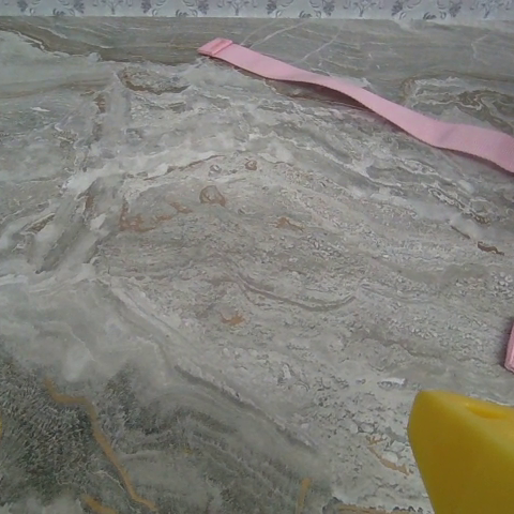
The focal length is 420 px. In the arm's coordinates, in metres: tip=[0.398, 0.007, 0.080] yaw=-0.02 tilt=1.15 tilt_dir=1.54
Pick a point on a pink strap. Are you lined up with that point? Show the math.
Pink strap: pixel (492, 145)
Spot straight below the gripper: (200, 482)
Gap right in the picture ~ 0.174 m
Gap up in the picture ~ 0.180 m
Picture right, in the arm's axes = (cos(yaw), sin(yaw)) = (cos(-0.02), sin(-0.02)) = (1.000, -0.020)
Picture up, in the arm's axes = (-sin(yaw), cos(yaw)) = (0.020, 1.000)
Move = gap right * picture right + gap up * picture up = 0.174 * (1.000, -0.020) + 0.180 * (0.020, 1.000) = (0.178, 0.177) m
New position = tip + move = (0.398, 0.007) + (0.178, 0.177) = (0.576, 0.184) m
Length of the move = sqrt(0.178**2 + 0.177**2) = 0.251 m
Lined up (within 0.02 m)? 0.251 >= 0.02, so no
